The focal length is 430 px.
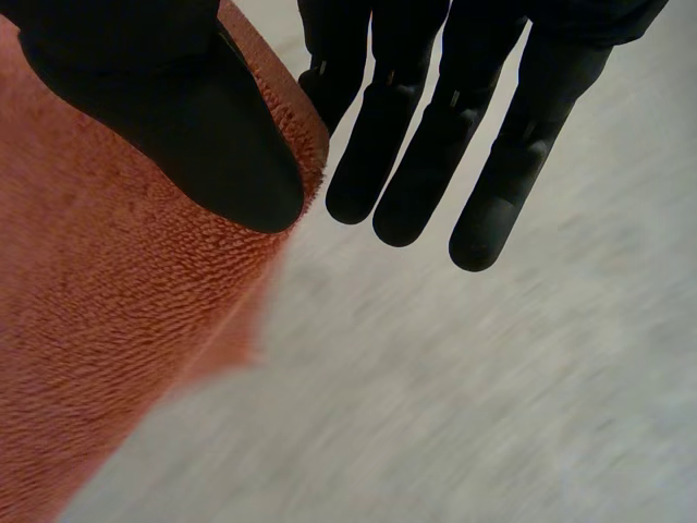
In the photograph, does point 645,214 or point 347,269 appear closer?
point 347,269

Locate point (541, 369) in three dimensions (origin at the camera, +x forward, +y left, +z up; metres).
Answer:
(0.631, -0.291, -0.165)

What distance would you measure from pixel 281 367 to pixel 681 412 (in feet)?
2.109

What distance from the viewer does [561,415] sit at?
62.3 centimetres

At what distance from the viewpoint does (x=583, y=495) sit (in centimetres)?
60.5

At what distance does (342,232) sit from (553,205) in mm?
365

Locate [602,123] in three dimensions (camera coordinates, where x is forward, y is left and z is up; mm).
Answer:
(767, -466, 243)

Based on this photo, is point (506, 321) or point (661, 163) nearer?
point (506, 321)

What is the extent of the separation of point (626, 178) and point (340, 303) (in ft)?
1.886

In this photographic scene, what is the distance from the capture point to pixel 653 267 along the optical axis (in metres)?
0.727

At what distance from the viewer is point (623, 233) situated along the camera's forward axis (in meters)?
0.725

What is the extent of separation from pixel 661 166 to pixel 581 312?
1.147ft

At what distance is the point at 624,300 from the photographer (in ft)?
2.284

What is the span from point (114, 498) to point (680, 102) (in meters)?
1.129

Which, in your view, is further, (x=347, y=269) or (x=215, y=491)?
(x=347, y=269)

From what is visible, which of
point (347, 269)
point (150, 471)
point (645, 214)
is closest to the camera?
point (150, 471)

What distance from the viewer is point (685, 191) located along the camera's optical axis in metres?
0.784

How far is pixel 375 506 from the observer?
53.1cm

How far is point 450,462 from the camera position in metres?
0.566

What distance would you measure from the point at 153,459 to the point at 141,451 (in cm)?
1.6

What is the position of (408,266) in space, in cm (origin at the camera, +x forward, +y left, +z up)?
(61.0, -9.1, -1.2)

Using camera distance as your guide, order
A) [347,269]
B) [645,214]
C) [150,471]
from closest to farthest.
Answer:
[150,471] < [347,269] < [645,214]

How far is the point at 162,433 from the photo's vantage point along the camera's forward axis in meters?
0.489
